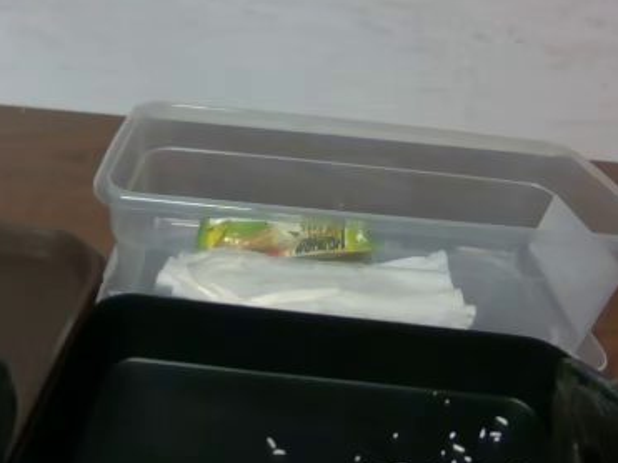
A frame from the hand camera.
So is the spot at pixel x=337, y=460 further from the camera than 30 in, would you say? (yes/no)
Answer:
No.
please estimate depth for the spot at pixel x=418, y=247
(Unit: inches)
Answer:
About 14.3 in.
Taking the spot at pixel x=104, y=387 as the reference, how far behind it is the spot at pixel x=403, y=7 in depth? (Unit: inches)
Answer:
About 10.6 in.
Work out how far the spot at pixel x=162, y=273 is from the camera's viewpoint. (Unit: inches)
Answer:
About 12.6 in.
